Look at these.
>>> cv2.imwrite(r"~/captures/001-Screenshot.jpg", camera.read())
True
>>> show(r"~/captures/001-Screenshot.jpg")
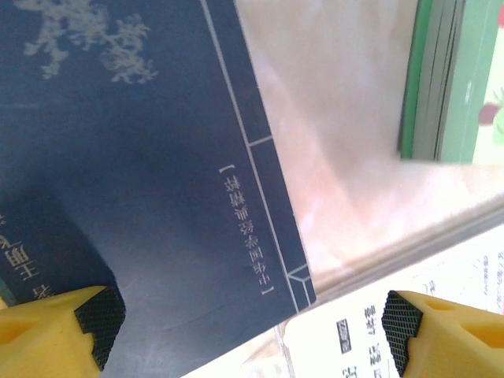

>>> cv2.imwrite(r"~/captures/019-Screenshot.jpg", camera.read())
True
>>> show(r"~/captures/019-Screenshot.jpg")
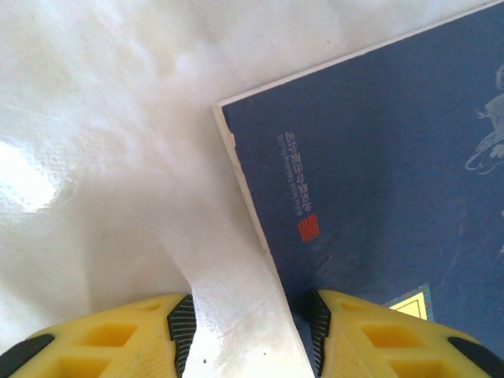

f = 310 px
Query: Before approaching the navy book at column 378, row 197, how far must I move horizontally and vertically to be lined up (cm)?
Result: right 3.4 cm and up 3.5 cm
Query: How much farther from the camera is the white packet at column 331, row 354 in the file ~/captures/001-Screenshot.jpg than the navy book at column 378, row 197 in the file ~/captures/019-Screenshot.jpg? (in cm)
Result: 5.9 cm
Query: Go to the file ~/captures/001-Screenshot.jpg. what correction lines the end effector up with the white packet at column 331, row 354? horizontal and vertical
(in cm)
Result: right 3.7 cm and down 5.6 cm
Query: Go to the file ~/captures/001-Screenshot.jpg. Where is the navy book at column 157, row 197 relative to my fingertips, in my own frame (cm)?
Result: left 2.7 cm, up 3.0 cm and forward 1.2 cm
